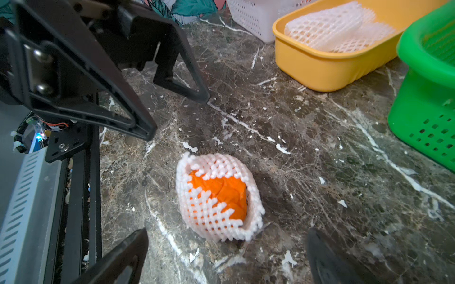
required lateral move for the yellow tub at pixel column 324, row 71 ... right
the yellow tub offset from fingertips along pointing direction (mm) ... 187
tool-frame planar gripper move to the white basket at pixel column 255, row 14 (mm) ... right 60, up 172
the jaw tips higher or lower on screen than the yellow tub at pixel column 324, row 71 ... lower
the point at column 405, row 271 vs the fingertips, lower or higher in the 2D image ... lower
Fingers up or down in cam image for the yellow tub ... up
